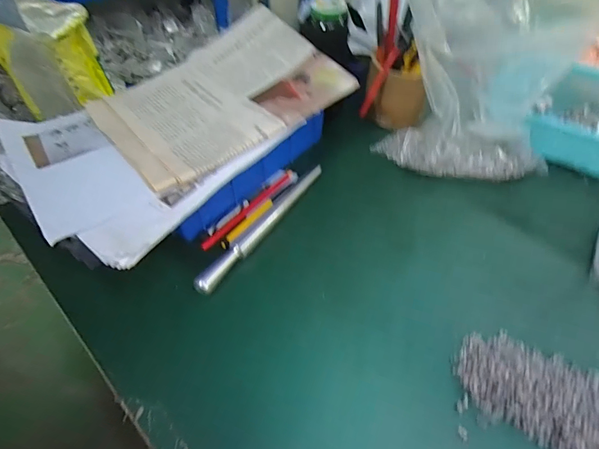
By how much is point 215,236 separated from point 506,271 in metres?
0.341

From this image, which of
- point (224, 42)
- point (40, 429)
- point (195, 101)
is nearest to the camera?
point (195, 101)

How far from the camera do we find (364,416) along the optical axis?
1.084 feet

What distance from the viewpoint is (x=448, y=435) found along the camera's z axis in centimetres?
32.0

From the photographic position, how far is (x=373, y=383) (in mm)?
348

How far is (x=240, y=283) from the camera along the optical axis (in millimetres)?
415

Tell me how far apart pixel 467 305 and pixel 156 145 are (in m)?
0.378

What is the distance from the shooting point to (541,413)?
12.57 inches

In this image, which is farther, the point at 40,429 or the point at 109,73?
the point at 109,73

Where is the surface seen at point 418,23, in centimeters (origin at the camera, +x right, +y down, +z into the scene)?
(13.7, -23.1, 42.9)

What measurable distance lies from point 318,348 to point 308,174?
24.6 cm

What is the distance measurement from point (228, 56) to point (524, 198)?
44.6 cm

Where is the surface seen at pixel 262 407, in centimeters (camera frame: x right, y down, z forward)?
(-3.4, 16.7, 34.1)

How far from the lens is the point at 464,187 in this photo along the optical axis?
519 mm

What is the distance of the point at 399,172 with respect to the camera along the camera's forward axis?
1.764 ft

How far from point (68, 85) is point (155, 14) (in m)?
0.604

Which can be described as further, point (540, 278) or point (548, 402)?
point (540, 278)

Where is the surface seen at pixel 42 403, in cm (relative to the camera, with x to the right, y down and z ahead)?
(-88.0, 61.5, 127.7)

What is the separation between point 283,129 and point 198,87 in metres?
0.139

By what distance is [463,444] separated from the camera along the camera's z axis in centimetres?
31.5

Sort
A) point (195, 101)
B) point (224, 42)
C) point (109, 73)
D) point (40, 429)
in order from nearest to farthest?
point (195, 101) < point (224, 42) < point (40, 429) < point (109, 73)

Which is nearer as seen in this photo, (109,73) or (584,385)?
(584,385)

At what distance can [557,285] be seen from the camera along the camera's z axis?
41.3cm
